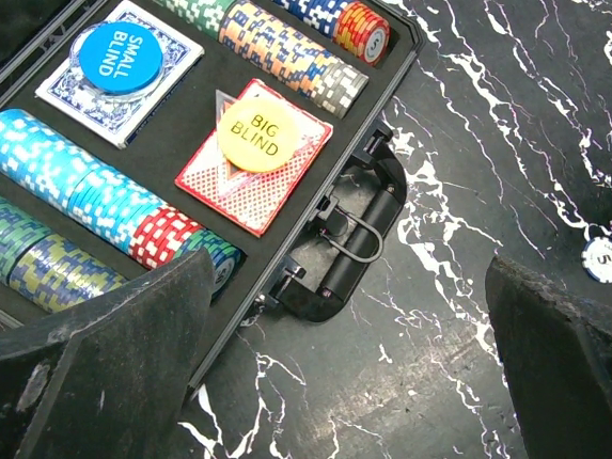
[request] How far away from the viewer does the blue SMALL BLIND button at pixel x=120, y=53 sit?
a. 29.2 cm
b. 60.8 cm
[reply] a.
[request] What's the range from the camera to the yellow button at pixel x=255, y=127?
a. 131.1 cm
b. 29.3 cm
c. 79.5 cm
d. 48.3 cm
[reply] b.
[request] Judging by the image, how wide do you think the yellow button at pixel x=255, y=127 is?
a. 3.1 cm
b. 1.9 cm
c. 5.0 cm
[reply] c.
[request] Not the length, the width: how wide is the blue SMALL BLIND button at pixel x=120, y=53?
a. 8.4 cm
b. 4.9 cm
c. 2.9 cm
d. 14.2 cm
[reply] b.
